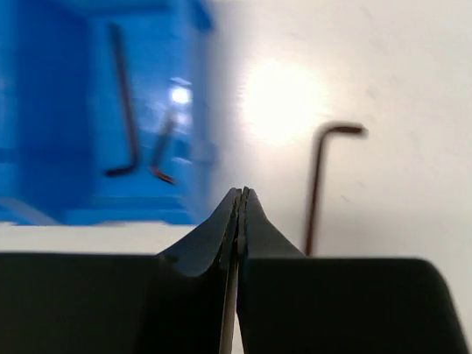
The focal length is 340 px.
Q1. Would a 400 millimetres forward shift leave the gripper's fingertips beyond the hex key @ [355, 130]? Reply YES or NO.
A1. YES

Q2. Would the fingertips overshoot the blue tray @ [92, 31] if the gripper advanced 500 millimetres? Reply YES or NO.
A2. YES

Q3. In the photo, does the blue tray @ [92, 31] sit to the right or to the left of the fingertips?
A3. left

Q4. So in this shot, is the blue tray @ [92, 31] right or left of the hex key @ [355, 130]?
A4. left

Q5. Moving the blue tray @ [92, 31] toward the hex key @ [355, 130]: up or down, as seen in the picture?
A5. down

